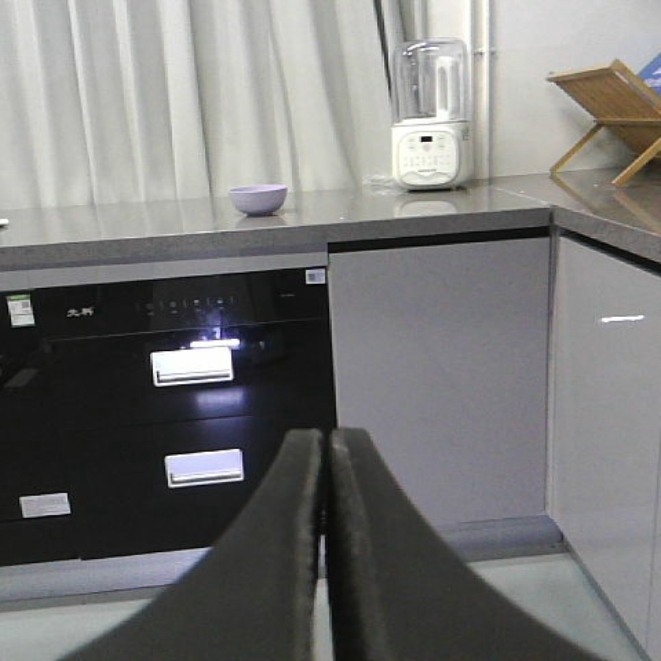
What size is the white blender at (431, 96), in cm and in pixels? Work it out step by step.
True span ≈ 36.6 cm
Endpoints: (431, 39), (433, 187)
Span in pixels = √((433 - 431)² + (187 - 39)²) = 148 px
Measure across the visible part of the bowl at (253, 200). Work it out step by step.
True span ≈ 11.2 cm
Endpoints: (232, 200), (284, 200)
Span in pixels = 284 - 232 = 52 px
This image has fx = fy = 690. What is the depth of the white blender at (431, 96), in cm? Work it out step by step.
Distance from the camera = focal length · true span / span in pixels = 690 · 36.6 / 148 = 170.6 cm
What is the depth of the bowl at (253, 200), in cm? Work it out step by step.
Distance from the camera = focal length · true span / span in pixels = 690 · 11.2 / 52 = 148.6 cm
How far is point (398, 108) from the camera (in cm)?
189.9
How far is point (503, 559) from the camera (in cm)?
159.4
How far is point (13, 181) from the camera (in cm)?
191.2
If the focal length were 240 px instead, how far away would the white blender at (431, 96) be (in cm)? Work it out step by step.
Distance from the camera = focal length · true span / span in pixels = 240 · 36.6 / 148 = 59.4 cm
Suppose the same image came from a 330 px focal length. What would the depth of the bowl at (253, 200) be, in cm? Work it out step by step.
Distance from the camera = focal length · true span / span in pixels = 330 · 11.2 / 52 = 71.1 cm
